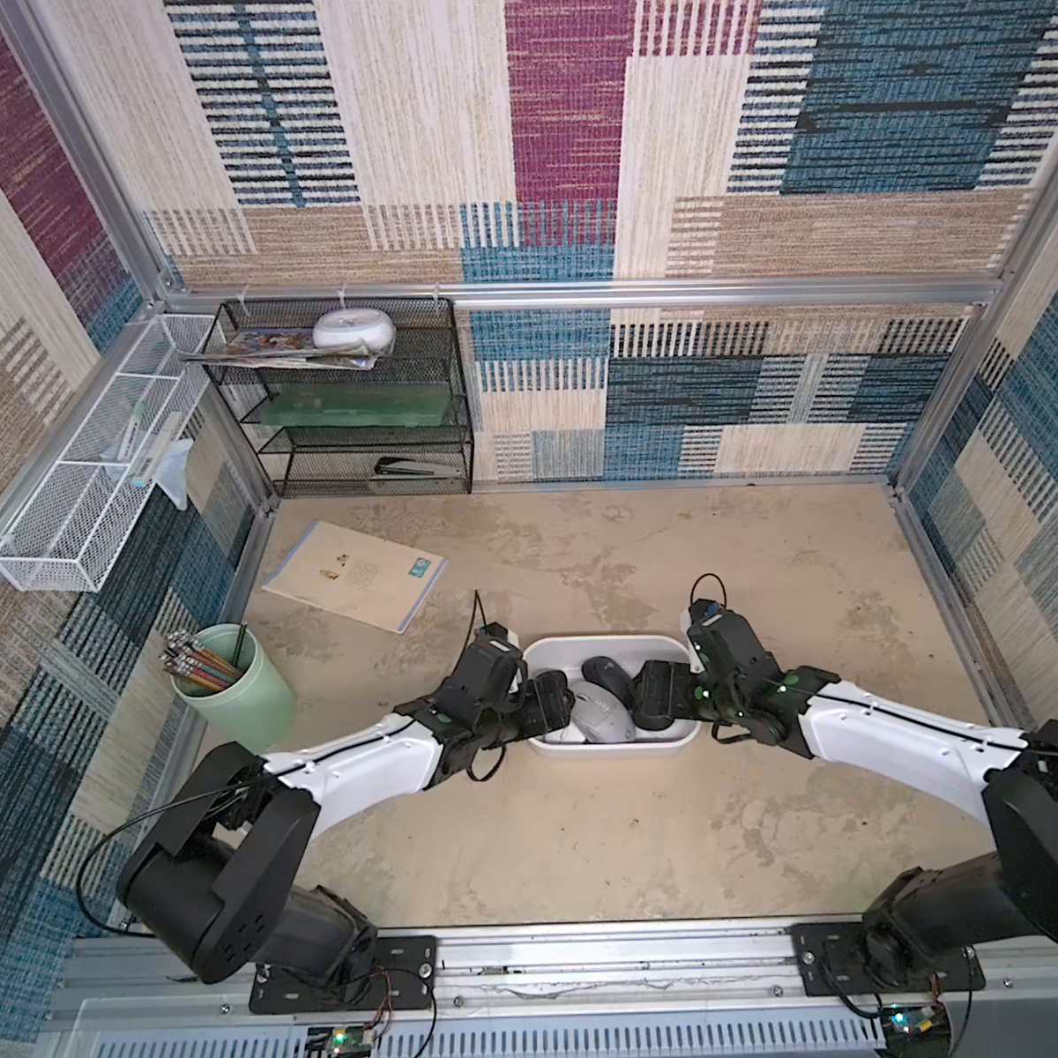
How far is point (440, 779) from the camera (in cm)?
65.6
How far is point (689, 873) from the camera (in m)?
0.82
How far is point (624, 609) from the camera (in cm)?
106.3
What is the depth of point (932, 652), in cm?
100.3
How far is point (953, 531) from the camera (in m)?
1.13
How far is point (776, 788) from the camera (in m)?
0.88
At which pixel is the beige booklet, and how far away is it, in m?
(366, 579), 1.097 m
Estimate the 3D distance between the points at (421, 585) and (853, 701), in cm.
69.7
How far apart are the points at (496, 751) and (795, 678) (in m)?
0.35
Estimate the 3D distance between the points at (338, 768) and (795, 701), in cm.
40.9
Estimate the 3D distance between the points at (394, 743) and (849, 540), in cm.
87.5
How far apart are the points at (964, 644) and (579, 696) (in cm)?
63.8
